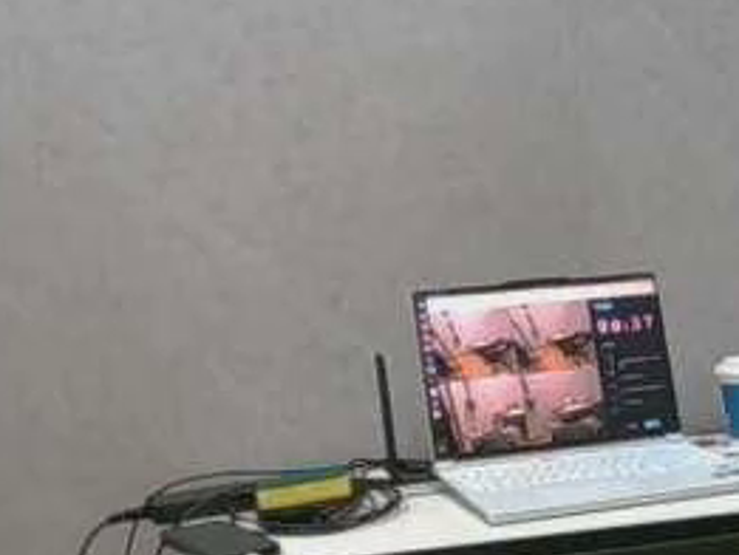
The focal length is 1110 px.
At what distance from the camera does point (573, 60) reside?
1.662 m

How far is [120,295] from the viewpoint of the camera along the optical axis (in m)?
1.588

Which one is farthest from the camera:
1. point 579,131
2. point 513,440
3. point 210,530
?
point 579,131

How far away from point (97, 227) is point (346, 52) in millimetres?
430

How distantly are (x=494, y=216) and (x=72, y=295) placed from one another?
614 millimetres

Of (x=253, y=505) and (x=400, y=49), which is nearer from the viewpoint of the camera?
(x=253, y=505)

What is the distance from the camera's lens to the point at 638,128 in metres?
1.671

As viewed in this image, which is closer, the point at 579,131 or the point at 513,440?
the point at 513,440

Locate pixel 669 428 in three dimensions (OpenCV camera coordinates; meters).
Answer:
(0.403, 0.203, 1.463)

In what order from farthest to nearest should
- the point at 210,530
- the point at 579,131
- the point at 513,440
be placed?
the point at 579,131 → the point at 513,440 → the point at 210,530

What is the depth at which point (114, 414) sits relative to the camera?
5.199ft

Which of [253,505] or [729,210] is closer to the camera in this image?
[253,505]

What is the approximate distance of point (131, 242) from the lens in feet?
5.222

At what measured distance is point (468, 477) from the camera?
1.346 m

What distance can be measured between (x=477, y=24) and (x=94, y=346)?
0.715 metres

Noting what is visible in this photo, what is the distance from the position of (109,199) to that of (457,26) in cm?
55.3

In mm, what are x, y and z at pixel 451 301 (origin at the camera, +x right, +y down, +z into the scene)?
(108, 34, 1452)

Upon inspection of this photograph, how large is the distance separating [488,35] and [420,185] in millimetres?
236

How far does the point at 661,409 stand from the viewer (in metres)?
1.467

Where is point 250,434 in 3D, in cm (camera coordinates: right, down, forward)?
(-17.2, 23.0, 160.5)

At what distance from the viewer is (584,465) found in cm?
135.4

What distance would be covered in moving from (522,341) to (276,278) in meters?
0.376

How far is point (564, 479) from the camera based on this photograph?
4.261 feet
